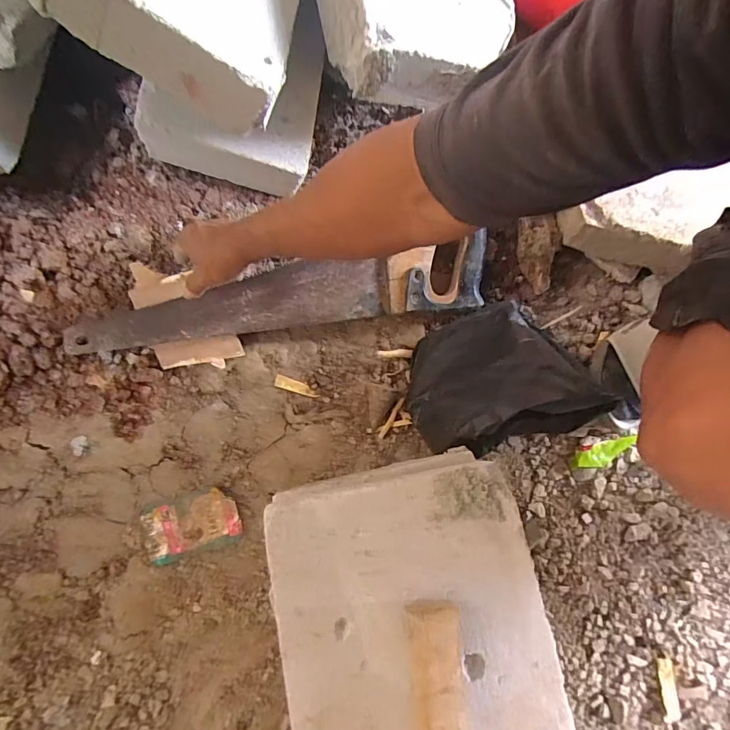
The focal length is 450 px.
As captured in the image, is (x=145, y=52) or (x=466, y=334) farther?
(x=466, y=334)

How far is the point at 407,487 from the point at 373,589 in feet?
0.258

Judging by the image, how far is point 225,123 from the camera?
0.457 m

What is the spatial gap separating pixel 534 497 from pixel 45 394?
0.610 m

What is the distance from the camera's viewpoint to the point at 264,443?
57.5cm

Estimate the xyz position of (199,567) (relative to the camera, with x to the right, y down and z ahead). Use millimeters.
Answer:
(-204, 249, 560)

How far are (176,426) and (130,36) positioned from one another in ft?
1.330

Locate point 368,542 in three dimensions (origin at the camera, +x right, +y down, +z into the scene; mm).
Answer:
(3, 136, 351)

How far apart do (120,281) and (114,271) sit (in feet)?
0.042

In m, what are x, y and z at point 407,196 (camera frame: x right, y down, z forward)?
(0.028, -0.112, 0.300)

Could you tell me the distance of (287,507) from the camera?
35.6cm

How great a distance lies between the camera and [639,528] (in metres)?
0.569

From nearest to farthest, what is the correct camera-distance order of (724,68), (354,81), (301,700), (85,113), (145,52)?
(724,68) → (301,700) → (145,52) → (354,81) → (85,113)

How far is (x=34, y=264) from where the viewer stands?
1.678ft

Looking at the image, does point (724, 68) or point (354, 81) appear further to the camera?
point (354, 81)

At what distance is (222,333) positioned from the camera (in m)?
0.547

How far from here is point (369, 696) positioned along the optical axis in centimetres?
32.6

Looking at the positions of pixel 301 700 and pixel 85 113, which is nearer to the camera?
pixel 301 700

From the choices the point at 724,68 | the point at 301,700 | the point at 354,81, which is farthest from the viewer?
the point at 354,81

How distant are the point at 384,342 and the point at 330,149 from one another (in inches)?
11.07

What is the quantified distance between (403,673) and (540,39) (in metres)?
0.396

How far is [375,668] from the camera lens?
331mm

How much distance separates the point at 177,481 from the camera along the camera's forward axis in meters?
0.570
